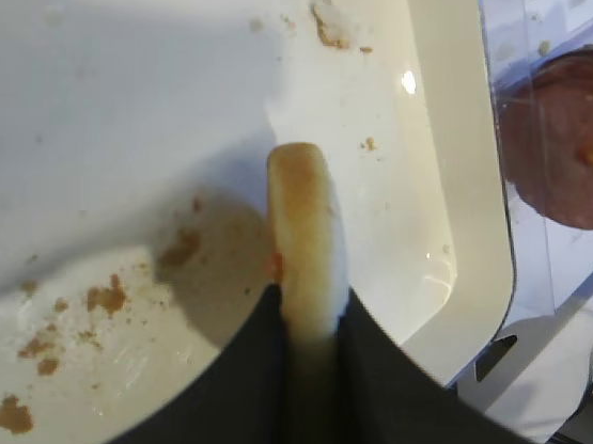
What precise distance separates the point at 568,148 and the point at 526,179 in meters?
0.03

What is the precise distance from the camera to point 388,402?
7.1cm

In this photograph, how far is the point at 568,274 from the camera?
1.050 ft

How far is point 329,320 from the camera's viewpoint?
0.333ft

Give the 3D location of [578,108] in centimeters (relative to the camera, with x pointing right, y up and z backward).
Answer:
(10.5, 4.2, -19.3)

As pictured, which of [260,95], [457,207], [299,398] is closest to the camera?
[299,398]

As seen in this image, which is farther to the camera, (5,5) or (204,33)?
(204,33)

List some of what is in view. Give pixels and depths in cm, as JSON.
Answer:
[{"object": "cream tray", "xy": [123, 121], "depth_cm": 14.2}]

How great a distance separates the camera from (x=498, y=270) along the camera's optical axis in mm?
231

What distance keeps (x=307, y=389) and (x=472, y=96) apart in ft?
0.45

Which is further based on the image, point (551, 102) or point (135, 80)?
point (551, 102)

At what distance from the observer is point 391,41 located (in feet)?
0.61

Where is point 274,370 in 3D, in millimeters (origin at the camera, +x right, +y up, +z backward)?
(-3, -23, -82)

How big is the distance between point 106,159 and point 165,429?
0.309ft

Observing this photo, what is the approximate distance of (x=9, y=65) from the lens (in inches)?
4.87

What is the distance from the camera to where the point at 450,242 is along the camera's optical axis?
23.7 cm

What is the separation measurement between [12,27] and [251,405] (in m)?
0.10

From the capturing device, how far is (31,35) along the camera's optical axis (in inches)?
4.91
